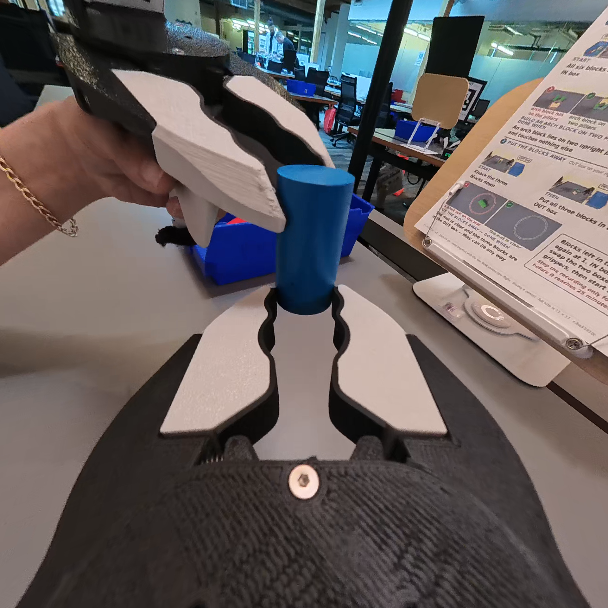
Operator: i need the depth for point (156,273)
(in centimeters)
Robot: It's about 37.7 centimeters away.
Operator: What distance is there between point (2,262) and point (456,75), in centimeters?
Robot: That's roughly 204.7 centimeters.
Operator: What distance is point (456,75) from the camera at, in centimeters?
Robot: I'd say 141.9 centimeters.
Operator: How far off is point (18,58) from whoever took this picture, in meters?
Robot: 2.014 meters from the camera.
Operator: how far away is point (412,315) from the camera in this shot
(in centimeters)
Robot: The camera is 40.4 centimeters from point (412,315).
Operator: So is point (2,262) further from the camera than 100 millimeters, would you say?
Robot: Yep.
